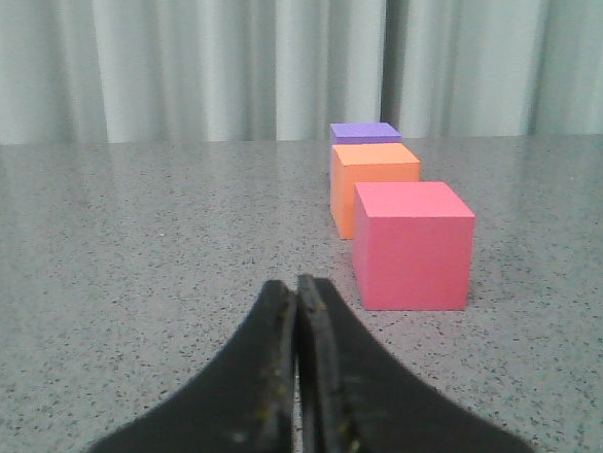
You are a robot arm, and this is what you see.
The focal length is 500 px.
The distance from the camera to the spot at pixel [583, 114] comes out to 738 millimetres.
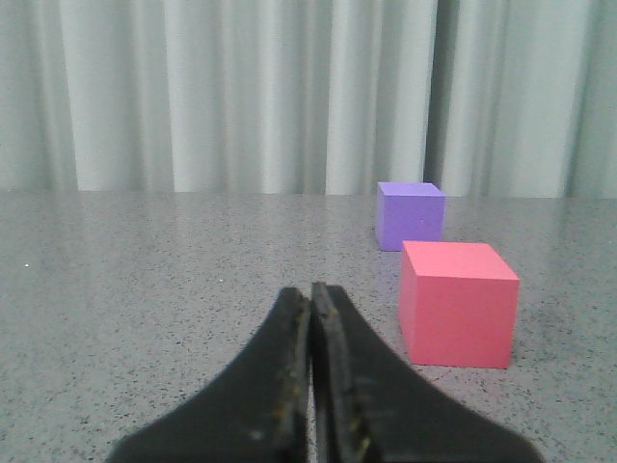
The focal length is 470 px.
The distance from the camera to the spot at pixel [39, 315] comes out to 356 millimetres.
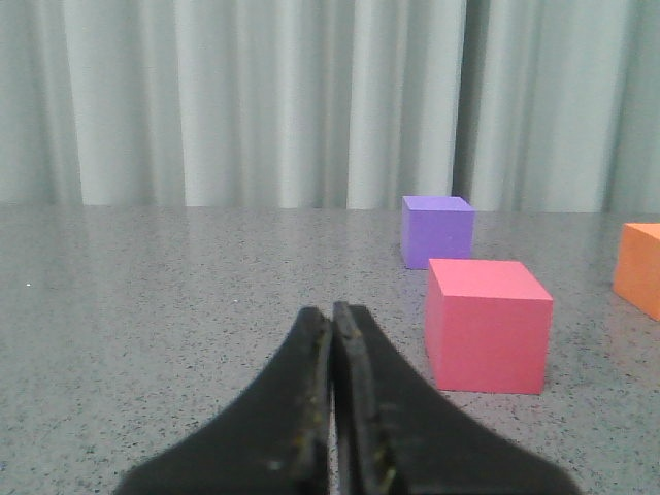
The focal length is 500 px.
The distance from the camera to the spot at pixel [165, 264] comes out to 498 millimetres.
